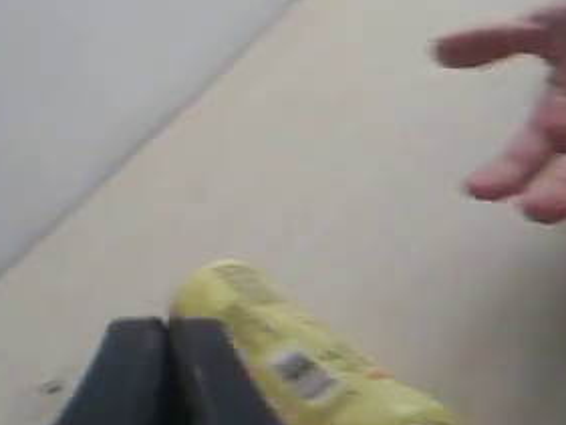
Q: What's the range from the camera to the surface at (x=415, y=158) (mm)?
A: ~640 mm
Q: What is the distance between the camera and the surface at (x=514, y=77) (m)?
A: ~0.666 m
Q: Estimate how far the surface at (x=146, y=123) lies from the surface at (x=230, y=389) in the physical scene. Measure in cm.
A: ~69.5 cm
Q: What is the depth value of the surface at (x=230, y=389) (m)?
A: ~0.099 m
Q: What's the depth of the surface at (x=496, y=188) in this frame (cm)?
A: ~48.5 cm
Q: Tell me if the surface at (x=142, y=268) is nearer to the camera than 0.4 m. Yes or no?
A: no
